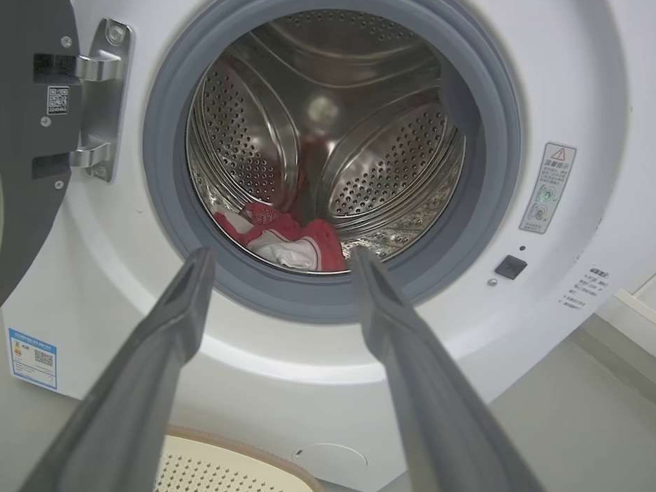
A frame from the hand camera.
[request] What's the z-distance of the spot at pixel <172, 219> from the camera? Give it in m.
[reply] approximately 0.347 meters
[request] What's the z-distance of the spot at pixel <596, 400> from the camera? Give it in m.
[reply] approximately 1.187 meters
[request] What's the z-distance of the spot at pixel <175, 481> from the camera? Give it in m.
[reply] approximately 0.450 meters
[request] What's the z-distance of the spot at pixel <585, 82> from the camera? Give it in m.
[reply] approximately 0.279 meters
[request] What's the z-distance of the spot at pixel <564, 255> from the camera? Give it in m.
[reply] approximately 0.351 meters
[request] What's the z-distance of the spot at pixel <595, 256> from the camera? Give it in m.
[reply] approximately 0.342 meters
